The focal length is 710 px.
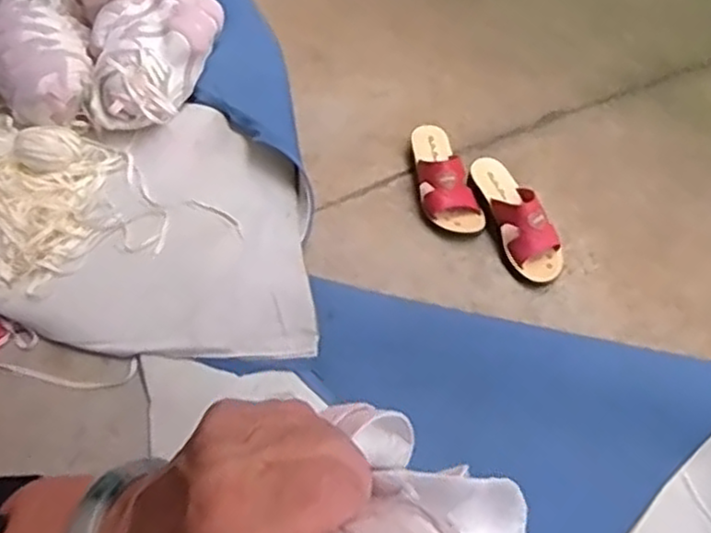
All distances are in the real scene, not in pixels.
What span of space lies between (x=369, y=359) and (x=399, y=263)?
0.194 meters

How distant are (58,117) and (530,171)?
78.4 cm

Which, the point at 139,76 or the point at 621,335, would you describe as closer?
the point at 621,335

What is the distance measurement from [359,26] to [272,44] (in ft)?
0.670

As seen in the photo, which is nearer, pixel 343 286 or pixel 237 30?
pixel 343 286

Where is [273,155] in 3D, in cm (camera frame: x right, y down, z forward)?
(-13.5, -18.5, 116.3)

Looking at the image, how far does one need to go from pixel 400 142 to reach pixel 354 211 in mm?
179

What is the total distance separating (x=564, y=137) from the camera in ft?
4.126

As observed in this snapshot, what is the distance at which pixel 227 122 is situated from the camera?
47.25 inches

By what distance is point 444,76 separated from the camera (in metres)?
1.335

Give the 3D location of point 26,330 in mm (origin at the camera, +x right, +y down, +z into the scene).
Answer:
(-462, 88, 1019)

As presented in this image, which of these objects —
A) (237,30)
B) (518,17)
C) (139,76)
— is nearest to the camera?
(139,76)

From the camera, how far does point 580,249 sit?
1.127 metres

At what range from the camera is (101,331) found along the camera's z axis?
102.6cm

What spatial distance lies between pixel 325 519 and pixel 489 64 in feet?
4.035

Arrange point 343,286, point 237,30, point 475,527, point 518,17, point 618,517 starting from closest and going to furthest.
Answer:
point 475,527, point 618,517, point 343,286, point 237,30, point 518,17

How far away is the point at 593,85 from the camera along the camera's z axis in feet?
4.430

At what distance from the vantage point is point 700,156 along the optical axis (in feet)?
4.106

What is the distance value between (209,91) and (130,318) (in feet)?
1.441

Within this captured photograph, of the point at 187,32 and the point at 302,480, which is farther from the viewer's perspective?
the point at 187,32

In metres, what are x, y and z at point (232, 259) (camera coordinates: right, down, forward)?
(-0.184, -0.013, 1.076)

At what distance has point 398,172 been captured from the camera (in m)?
1.194

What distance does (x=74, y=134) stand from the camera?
1173mm
